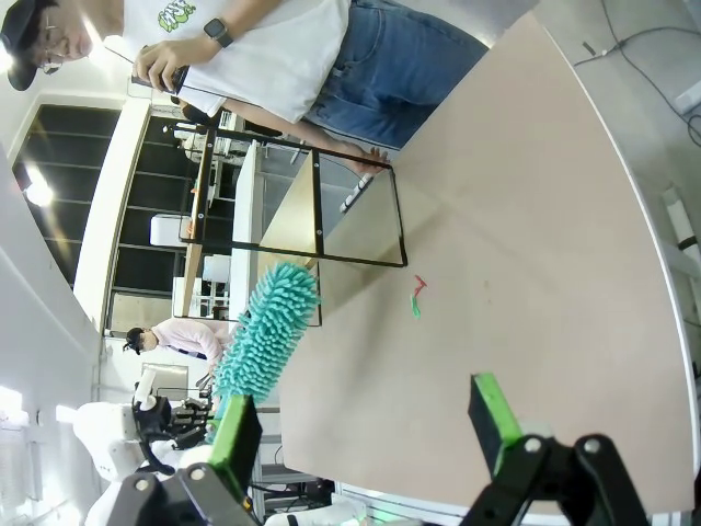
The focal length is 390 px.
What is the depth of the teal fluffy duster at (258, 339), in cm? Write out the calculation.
True size ≈ 9.9 cm
Opposite edges: (237, 329), (290, 356)
Size in pixels = √((290 - 237)² + (356 - 329)²) = 59 px
Depth = focal length · true size / size in pixels = 390 · 9.9 / 59 = 65.4 cm
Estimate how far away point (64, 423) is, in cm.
334.8
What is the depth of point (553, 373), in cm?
36.4
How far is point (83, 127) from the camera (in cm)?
547.7
